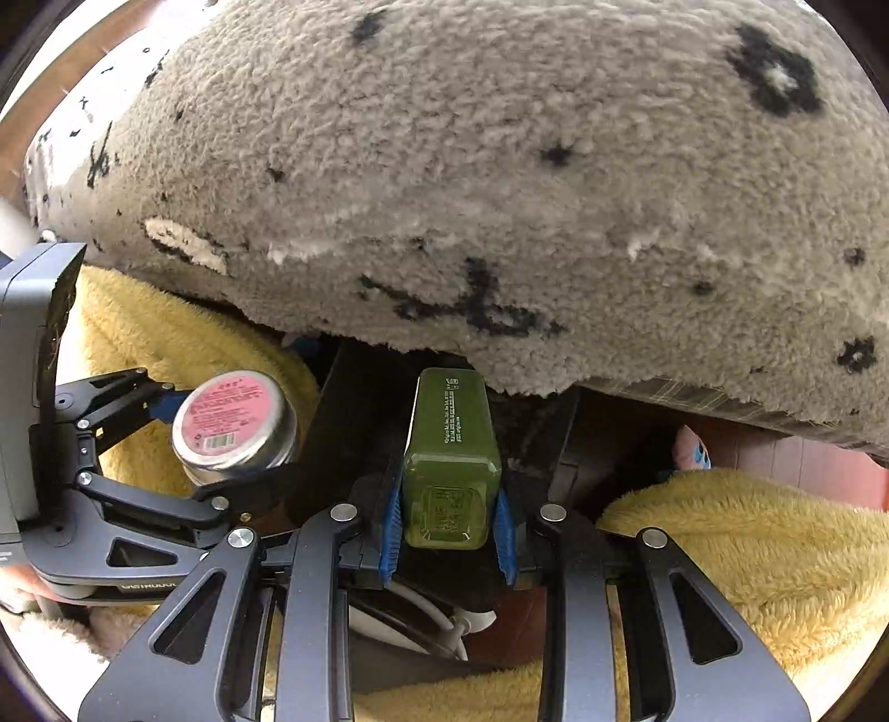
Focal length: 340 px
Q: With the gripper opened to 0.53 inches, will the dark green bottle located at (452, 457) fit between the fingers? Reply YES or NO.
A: NO.
